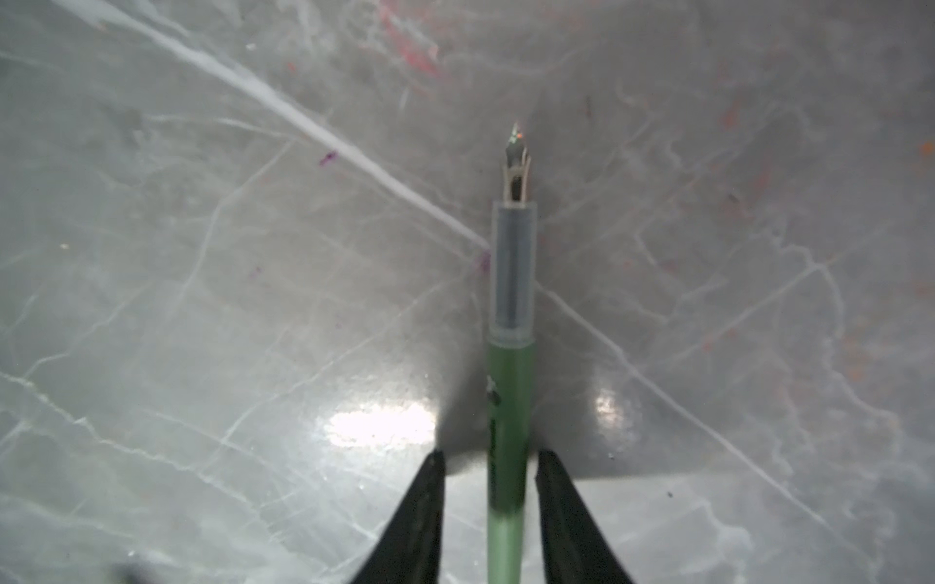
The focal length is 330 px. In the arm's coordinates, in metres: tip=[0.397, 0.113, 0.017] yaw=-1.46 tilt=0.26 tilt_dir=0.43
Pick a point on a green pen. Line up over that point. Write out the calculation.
Green pen: pixel (514, 209)
Going straight down, the gripper lands at: (485, 468)
Offset right in the picture ≈ 0.008 m
Offset up in the picture ≈ 0.069 m
Picture right, in the arm's axes = (cos(yaw), sin(yaw)) = (cos(-1.46), sin(-1.46)) = (0.111, -0.994)
Picture up, in the arm's axes = (-sin(yaw), cos(yaw)) = (0.994, 0.111)
Move = offset right * picture right + offset up * picture up = 0.008 * (0.111, -0.994) + 0.069 * (0.994, 0.111) = (0.069, 0.000) m
Goal = tip + move = (0.397, 0.113) + (0.069, 0.000) = (0.466, 0.113) m
Length of the move = sqrt(0.069^2 + 0.000^2) = 0.069 m
Lined up to begin with (within 0.02 m)? 0.069 >= 0.02, so no
